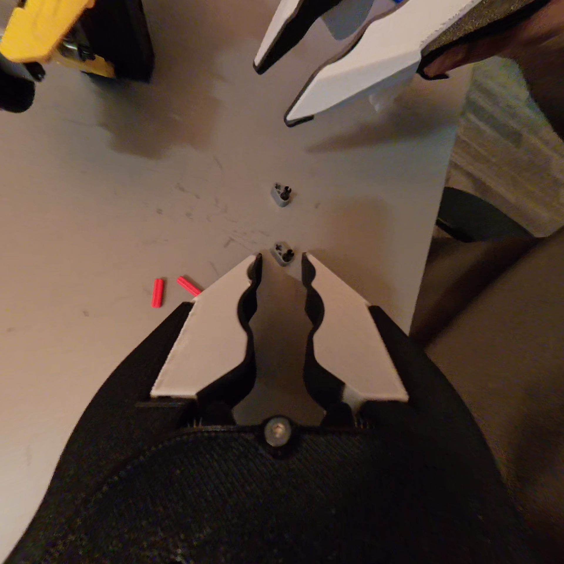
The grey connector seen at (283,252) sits 6.1 in from the camera.
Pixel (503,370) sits 5.6 in from the camera.
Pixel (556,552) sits 4.0 in from the camera.
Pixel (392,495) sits 1.7 in from the camera.
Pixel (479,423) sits 5.5 in from the camera.
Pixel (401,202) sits 8.0 in from the camera.
